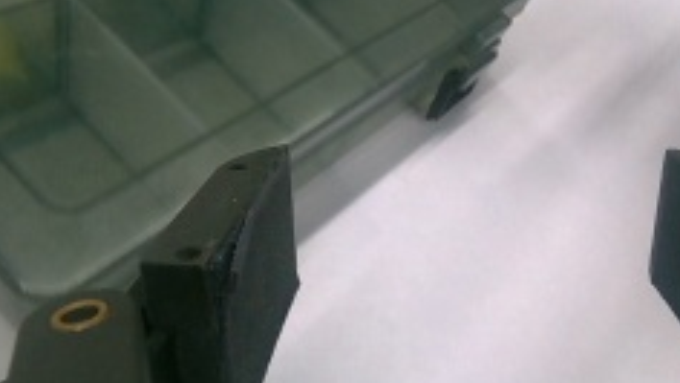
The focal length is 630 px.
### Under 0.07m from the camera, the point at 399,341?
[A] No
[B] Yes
[A] No

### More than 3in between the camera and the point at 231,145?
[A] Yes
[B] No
[A] Yes

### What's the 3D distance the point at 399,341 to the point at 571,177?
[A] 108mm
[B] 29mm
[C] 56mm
[A] 108mm

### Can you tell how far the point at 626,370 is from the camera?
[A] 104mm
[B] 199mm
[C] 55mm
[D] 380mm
[B] 199mm

